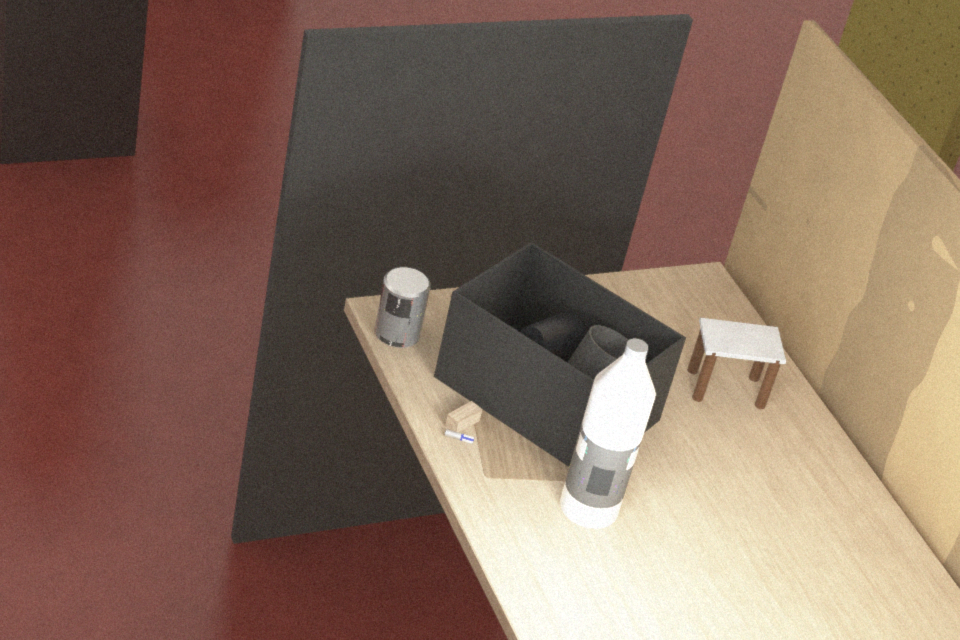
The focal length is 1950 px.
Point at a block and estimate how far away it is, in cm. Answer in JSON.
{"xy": [463, 417], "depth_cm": 293.2}
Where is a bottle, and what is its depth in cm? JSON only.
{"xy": [609, 439], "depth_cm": 272.6}
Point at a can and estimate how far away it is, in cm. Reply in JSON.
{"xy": [402, 307], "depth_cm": 301.6}
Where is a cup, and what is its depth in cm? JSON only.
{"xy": [557, 333], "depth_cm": 295.4}
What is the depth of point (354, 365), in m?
3.69
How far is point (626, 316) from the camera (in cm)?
299.6
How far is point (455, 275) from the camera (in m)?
3.63
